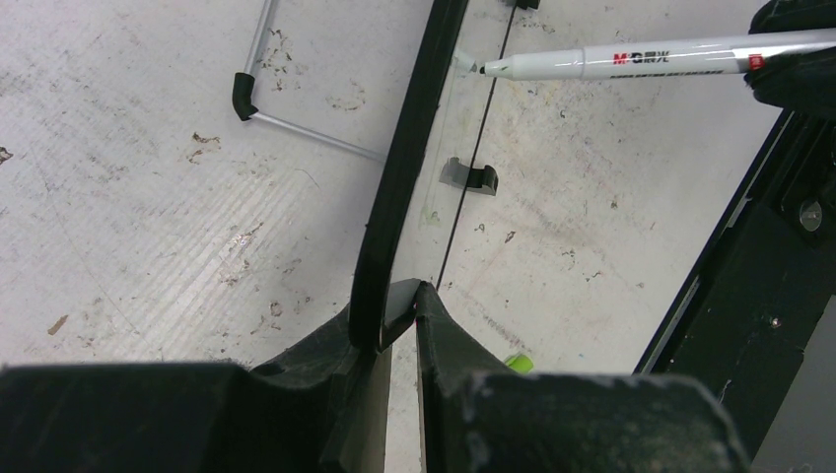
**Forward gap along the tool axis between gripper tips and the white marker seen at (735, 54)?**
3.6 centimeters

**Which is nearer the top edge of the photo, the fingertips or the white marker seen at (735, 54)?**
the white marker seen at (735, 54)

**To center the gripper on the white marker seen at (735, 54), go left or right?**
right

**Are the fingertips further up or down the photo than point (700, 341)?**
up

